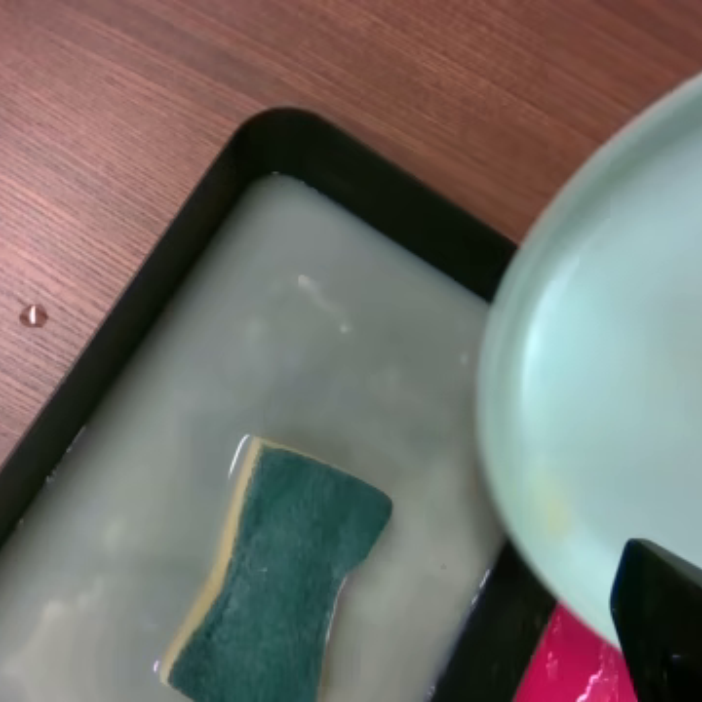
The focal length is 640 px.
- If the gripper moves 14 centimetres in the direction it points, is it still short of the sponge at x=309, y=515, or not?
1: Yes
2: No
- 2
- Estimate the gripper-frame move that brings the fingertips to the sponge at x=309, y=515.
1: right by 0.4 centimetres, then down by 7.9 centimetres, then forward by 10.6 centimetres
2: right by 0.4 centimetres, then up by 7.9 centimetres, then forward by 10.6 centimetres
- 1
